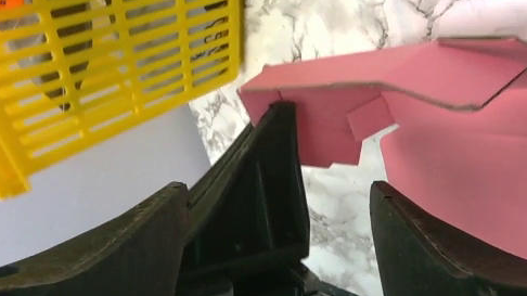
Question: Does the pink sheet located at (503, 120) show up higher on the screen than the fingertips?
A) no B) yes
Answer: B

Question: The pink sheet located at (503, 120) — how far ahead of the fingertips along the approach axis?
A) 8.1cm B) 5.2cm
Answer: B

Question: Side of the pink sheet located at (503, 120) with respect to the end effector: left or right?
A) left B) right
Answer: B

